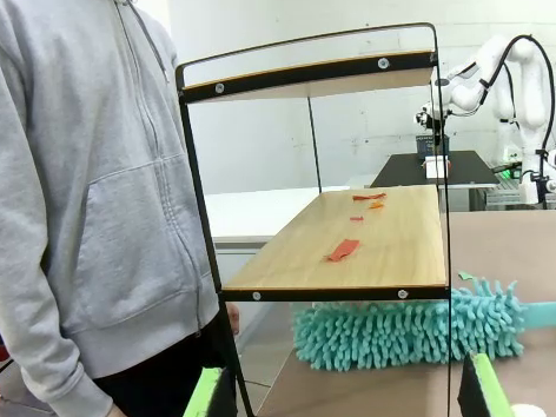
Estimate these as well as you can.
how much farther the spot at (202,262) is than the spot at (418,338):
7 in
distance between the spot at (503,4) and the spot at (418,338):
136 in
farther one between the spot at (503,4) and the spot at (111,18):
the spot at (503,4)
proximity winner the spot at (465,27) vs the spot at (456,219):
the spot at (456,219)
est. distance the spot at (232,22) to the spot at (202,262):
91 in
